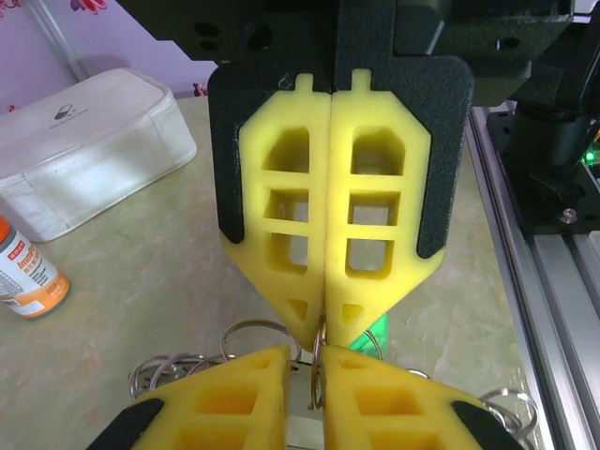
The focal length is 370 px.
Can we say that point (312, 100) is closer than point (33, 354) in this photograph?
Yes

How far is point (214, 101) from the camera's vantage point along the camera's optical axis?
77 mm

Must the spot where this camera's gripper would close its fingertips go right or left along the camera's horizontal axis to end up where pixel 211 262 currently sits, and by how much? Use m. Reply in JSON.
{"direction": "left", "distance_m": 0.092}

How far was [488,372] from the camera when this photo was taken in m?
0.249

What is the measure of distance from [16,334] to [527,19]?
0.455 metres

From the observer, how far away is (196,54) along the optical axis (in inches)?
4.00

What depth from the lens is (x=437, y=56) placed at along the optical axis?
0.067 metres

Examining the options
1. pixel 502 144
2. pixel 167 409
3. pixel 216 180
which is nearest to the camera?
pixel 167 409

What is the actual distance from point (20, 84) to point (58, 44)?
4.77 inches

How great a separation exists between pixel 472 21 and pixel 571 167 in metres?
0.337

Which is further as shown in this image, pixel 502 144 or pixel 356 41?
pixel 502 144

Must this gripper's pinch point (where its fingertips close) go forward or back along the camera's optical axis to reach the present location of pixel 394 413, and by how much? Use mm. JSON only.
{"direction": "back", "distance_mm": 26}

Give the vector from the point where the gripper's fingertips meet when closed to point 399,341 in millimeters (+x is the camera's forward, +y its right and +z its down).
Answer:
(182, 74, 59)

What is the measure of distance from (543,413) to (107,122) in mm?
520

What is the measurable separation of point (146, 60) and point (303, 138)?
77.3cm

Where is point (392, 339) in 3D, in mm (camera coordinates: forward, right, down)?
(280, 70, 88)

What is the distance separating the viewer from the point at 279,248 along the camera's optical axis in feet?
0.302

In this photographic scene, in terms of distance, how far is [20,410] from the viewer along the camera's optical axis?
29.8 centimetres

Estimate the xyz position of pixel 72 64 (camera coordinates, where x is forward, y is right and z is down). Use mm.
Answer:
(735, -459, -324)

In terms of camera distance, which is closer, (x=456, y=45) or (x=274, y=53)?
(x=274, y=53)

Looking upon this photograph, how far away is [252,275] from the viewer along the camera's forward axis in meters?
0.089

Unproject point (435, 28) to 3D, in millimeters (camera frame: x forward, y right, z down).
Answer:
(67, 25, -36)

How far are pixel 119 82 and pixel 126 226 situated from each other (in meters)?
0.247

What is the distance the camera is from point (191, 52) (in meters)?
0.100

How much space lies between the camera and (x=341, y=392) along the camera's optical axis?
6.7cm

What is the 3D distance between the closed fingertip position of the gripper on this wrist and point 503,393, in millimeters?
208

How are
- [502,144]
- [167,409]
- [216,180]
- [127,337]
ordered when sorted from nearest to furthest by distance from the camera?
[167,409] < [216,180] < [127,337] < [502,144]
